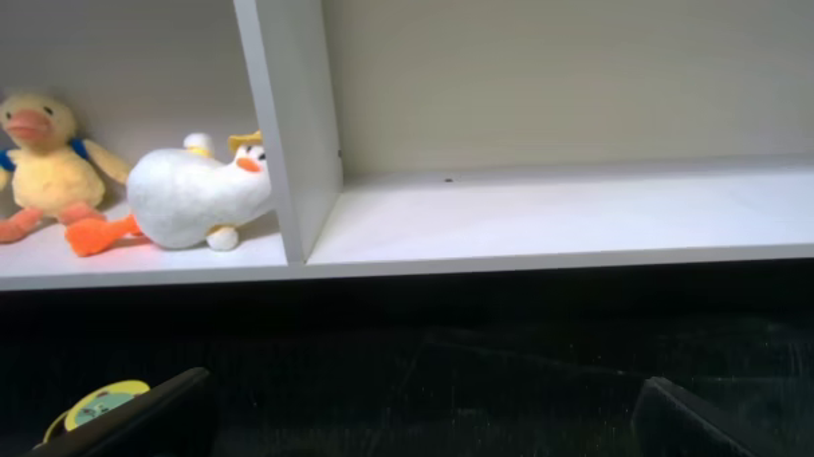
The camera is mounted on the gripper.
If I tell a helper to swap the white duck plush with the yellow plush duck, in which direction would they carry the white duck plush across the image, right or left?

left

An instruction says 'move ___ from the yellow plush duck to reach the white duck plush' in the camera's view. Which word would make it wrong, left or right?

left

